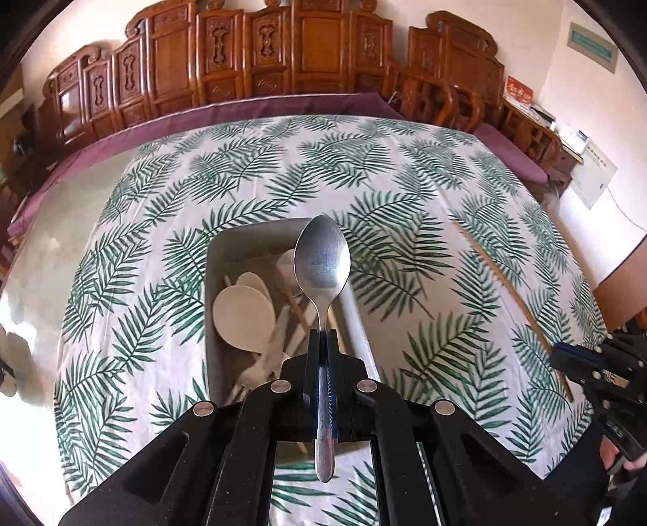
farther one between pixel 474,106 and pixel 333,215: pixel 474,106
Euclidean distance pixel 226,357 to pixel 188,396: 2.5 in
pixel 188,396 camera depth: 7.4 in
